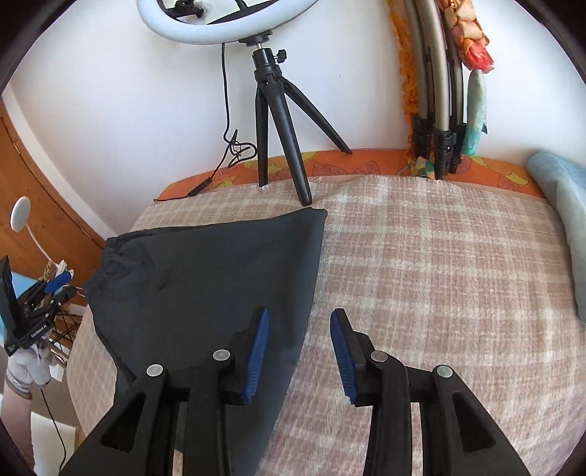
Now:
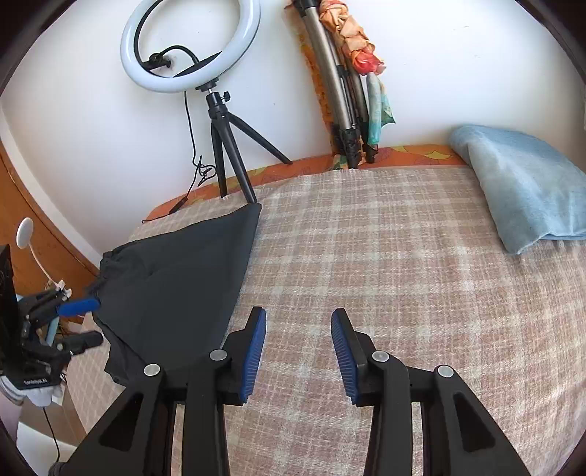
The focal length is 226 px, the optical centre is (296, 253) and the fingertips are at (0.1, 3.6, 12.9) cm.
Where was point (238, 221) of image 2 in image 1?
[297, 231]
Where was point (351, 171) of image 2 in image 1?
[439, 182]
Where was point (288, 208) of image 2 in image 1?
[360, 220]
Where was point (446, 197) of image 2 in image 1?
[535, 240]
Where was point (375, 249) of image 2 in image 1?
[475, 302]
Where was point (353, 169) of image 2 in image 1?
[440, 180]
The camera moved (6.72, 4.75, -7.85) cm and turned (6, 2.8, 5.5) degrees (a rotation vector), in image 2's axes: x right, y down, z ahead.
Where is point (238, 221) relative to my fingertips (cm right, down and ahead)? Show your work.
Match in image 1: (297, 231)
Lens distortion: small
Corrected for the turn = (297, 231) rotated by (-6, -2.8, -5.5) degrees = (285, 255)
Parallax in x = 285 − 238 = 47 px
Pixels from centre = 285 − 296 = -11 px
Depth = (focal length × move right − pixels from centre × move ahead) ÷ parallax = (226 × 6.72 − (-11) × (-7.85)) ÷ 47 = (1518.72 − 86.35) ÷ 47 = 1432.37 ÷ 47 = 30.5 cm
Right of the camera ≈ -8.1 cm
Down from the camera ≈ -4.5 cm
From the fingertips = (right, down, depth) − fingertips = (-8.1, -4.5, 30.5) − (0.1, 3.6, 12.9) = (-8.2, -8.1, 17.6) cm
Between the fingers? no
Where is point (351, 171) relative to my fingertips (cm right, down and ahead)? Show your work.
Match in image 1: (439, 182)
Lens distortion: too large to triangulate
Estimated depth ≈ 31.2 cm
Right of the camera ≈ 8.1 cm
Down from the camera ≈ -12.2 cm
From the fingertips = (right, down, depth) − fingertips = (8.1, -12.2, 31.2) − (0.1, 3.6, 12.9) = (8.0, -15.8, 18.3) cm
Between the fingers? no
